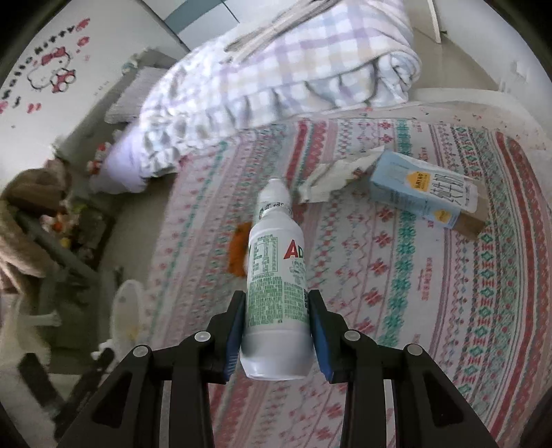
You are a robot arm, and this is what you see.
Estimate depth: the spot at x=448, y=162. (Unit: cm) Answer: 17.8cm
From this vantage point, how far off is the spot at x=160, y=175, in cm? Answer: 55.7cm
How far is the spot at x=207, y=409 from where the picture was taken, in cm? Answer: 4.6cm
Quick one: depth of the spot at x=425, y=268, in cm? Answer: 16.1cm
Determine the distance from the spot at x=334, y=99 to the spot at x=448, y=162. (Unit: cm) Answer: 17.1cm
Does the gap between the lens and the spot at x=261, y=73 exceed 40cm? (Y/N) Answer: N
